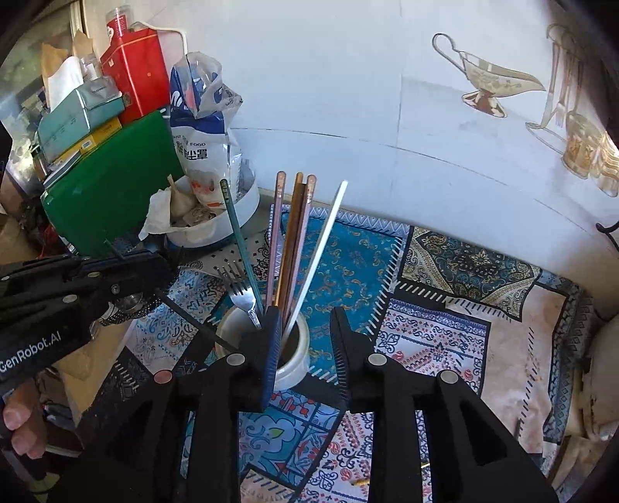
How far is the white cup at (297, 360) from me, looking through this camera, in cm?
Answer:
19.9 cm
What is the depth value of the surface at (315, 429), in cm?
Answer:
22.6 cm
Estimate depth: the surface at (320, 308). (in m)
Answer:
0.328 m
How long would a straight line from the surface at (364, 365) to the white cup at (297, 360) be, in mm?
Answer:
136 mm
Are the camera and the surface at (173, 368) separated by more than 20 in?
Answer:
No
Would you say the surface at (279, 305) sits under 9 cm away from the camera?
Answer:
No
